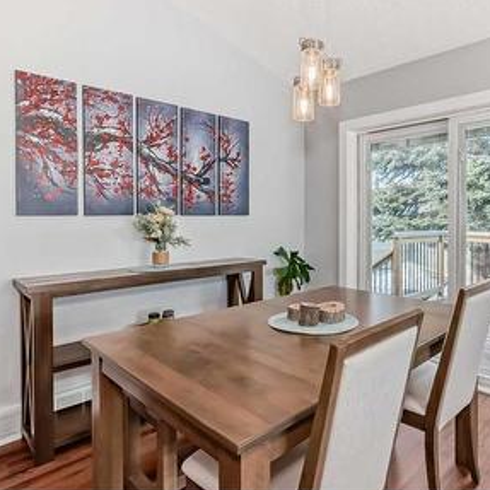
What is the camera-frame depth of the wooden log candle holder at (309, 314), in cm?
144.5
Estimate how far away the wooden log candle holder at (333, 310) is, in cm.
149.1
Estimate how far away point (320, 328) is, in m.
1.440
